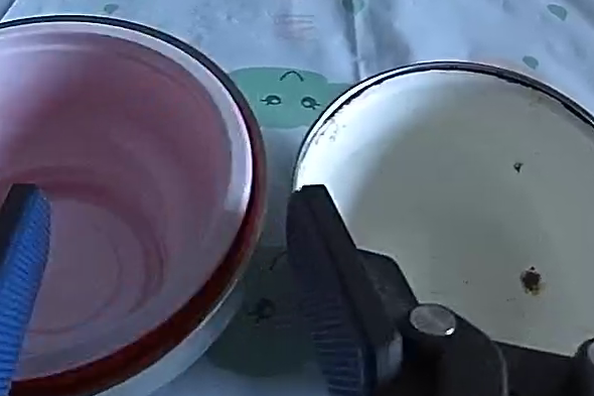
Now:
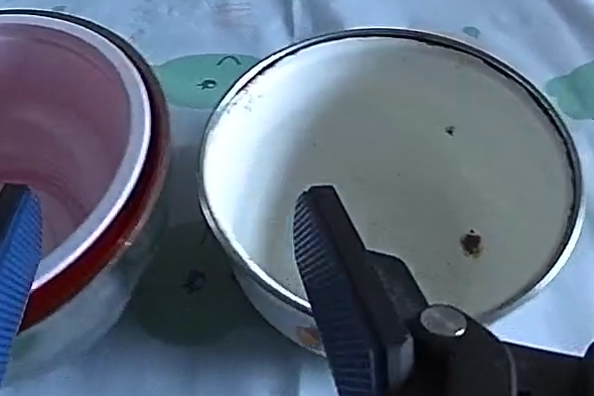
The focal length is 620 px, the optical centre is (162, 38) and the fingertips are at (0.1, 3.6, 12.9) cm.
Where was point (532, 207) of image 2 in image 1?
out of view
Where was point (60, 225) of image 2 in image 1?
[126, 247]
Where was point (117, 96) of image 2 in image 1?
[203, 117]
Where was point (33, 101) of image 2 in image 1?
[106, 113]
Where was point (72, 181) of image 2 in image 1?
[145, 201]
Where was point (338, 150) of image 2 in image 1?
[412, 181]
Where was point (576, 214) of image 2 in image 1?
out of view
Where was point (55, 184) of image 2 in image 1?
[122, 202]
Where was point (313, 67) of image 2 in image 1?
[395, 97]
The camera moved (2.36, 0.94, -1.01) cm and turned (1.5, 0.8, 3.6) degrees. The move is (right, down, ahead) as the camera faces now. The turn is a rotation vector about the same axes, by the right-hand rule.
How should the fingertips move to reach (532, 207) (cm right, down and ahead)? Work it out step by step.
In image 1: out of view, so can't triangulate
Depth ≈ 14.8 cm
Right of the camera ≈ 10.4 cm
Down from the camera ≈ 4.8 cm
From the fingertips = (right, down, depth) - fingertips = (10.4, 4.8, 14.8) - (0.1, 3.6, 12.9) = (10.3, 1.2, 1.9) cm
Between the fingers? no
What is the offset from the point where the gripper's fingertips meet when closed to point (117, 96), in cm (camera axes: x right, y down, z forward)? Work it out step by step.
In image 1: (203, 117)
Lens distortion: small
With the camera's turn undone = (203, 117) rotated by (-1.5, -0.8, -3.6) degrees = (200, 131)
Shift in x = 200 - 117 = 83 px
Pixels from centre = 200 - 162 = 38 px
Depth = (focal length * move right - pixels from centre * move ahead) / shift = (620 * 2.36 - 38 * (-1.01)) / 83 = (1463.2 - (-38.38)) / 83 = 1501.58 / 83 = 18.1 cm
Right of the camera = (x - centre x) * depth / focal length = (117 - 162) * 18.1 / 620 = -1.3 cm
Down from the camera = (y - centre y) * depth / focal length = (96 - 38) * 18.1 / 620 = 1.7 cm
From the fingertips = (right, down, depth) - fingertips = (-1.3, 1.7, 18.1) - (0.1, 3.6, 12.9) = (-1.4, -1.9, 5.2) cm
Between the fingers? no
